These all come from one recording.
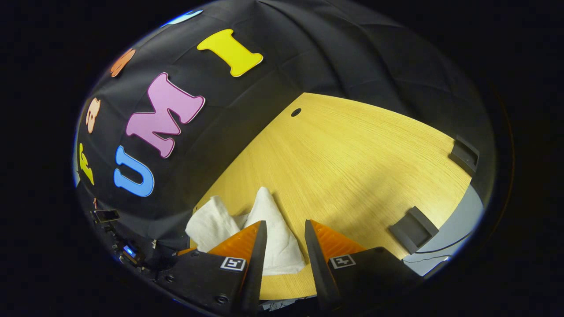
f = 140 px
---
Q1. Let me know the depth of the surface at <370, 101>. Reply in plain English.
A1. Seen from the camera, the surface at <370, 101> lies at a depth of 23.4 in.

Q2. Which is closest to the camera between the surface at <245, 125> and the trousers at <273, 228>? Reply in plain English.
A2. In this photo, of the surface at <245, 125> and the trousers at <273, 228>, the one closer to the camera is the trousers at <273, 228>.

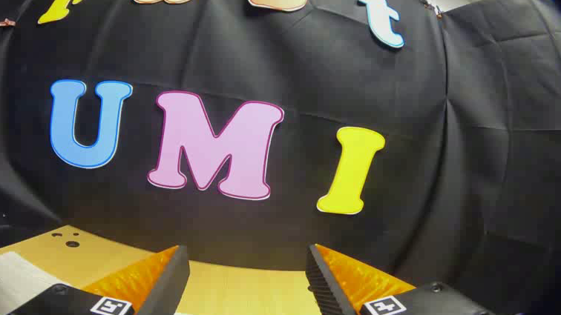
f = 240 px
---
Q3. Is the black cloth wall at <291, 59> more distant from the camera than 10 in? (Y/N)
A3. Y

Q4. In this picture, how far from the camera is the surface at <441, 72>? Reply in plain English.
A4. The photo places the surface at <441, 72> at a depth of 33.0 in.

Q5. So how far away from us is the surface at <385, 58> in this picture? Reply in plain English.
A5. In this image, the depth of the surface at <385, 58> is roughly 30.5 in.

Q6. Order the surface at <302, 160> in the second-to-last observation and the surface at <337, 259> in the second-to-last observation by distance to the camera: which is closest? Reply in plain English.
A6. Looking at the surface at <302, 160> in the second-to-last observation and the surface at <337, 259> in the second-to-last observation, what sits nearer the lens is the surface at <337, 259> in the second-to-last observation.

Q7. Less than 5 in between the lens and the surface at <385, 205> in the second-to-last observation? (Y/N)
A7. N

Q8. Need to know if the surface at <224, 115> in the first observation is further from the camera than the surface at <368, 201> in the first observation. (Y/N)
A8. Y

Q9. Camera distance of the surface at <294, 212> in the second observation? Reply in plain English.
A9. Along the camera's viewing axis, the surface at <294, 212> in the second observation is 30.8 in out.

